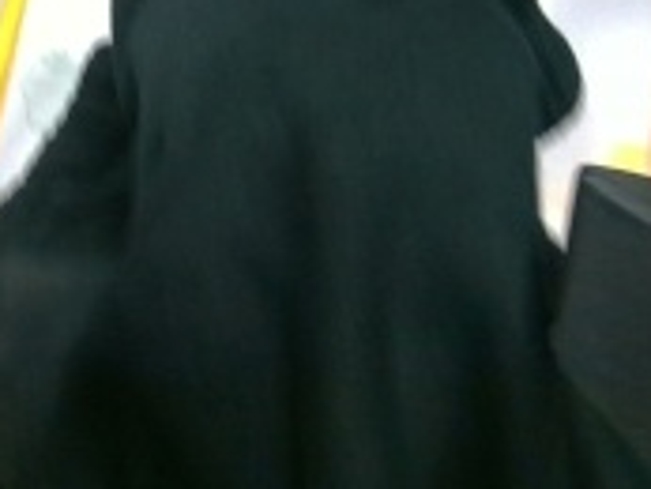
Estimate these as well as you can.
the point at <88, 393> depth from viewpoint:
17.2cm
the point at <216, 449> depth from viewpoint:
16.3cm
the point at <630, 265> depth from viewpoint:
9.4cm
